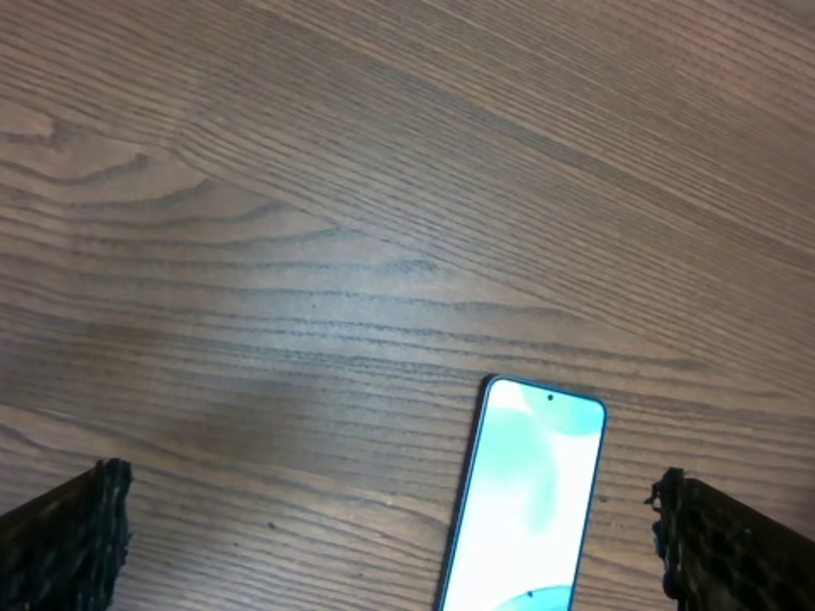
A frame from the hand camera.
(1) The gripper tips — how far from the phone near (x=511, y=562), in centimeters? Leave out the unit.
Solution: 22.3
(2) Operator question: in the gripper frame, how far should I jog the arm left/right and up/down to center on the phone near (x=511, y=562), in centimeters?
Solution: 5.8 to the right; 17.4 down
